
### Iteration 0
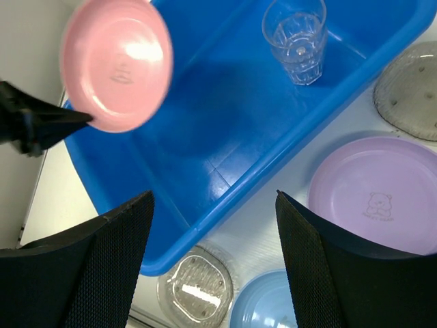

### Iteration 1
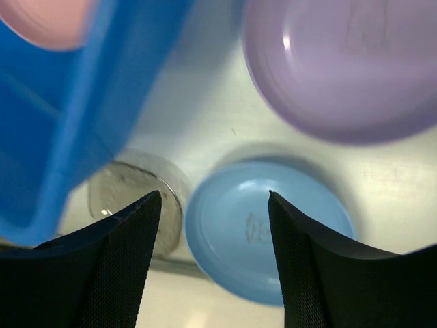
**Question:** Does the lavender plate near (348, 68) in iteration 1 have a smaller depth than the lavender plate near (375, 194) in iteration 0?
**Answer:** yes

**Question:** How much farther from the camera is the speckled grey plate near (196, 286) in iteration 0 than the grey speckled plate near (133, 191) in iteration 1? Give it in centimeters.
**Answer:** 10.7 centimeters

